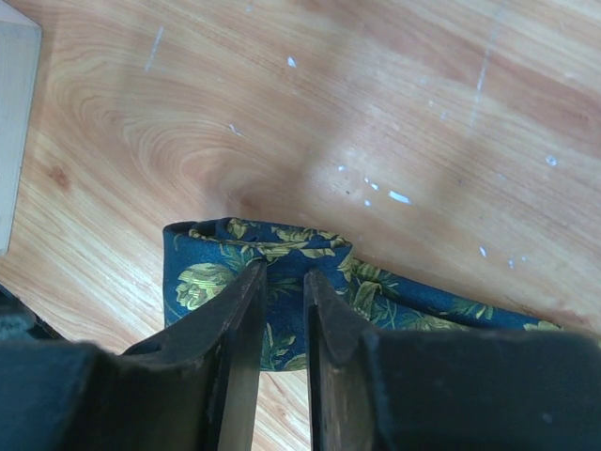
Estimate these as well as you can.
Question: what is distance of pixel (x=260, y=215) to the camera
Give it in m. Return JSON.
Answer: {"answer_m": 0.191}

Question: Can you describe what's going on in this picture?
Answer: A black gripper reaches in from the bottom of the view over a folded, dark blue patterned cloth. The cloth lies on a light brown wood-grain surface with scattered pale marks, and part of a pale, straight-edged object shows at the upper left.

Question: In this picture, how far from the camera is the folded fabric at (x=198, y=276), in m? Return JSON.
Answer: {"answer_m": 0.152}

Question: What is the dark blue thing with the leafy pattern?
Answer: It is a piece of folded fabric with a yellowish-green leaf print.

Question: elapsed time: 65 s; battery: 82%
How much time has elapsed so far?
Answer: 65 seconds

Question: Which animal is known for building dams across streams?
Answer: Beavers are known for building dams across streams.

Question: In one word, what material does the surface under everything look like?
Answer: Wood

